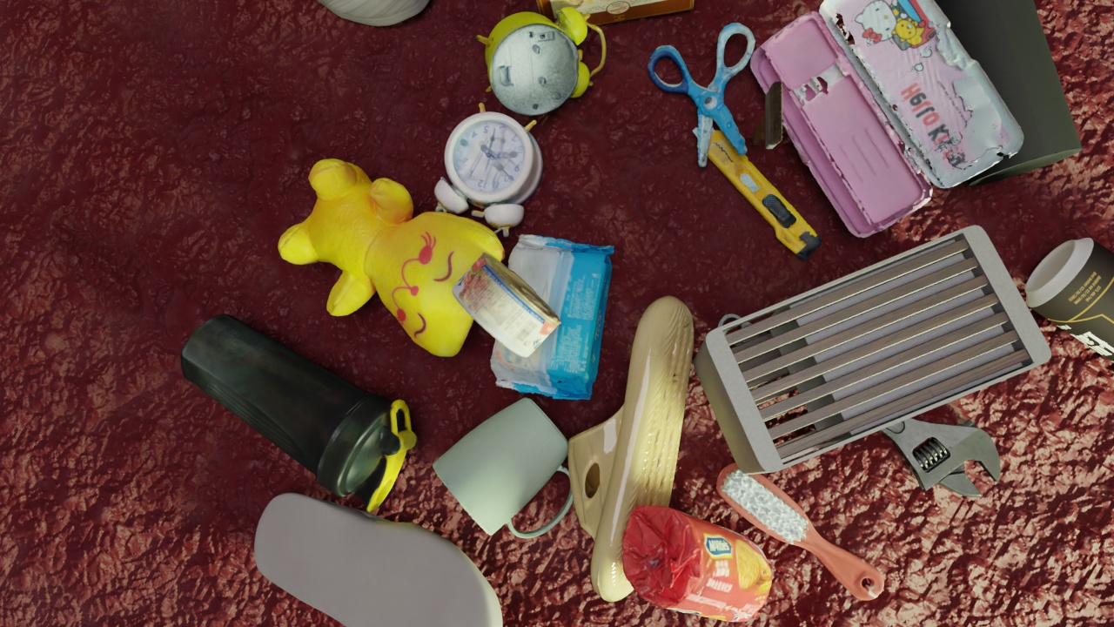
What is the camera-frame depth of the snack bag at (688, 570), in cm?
64.9
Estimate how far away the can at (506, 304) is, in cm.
65.3
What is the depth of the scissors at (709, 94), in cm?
73.6
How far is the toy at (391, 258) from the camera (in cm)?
72.8
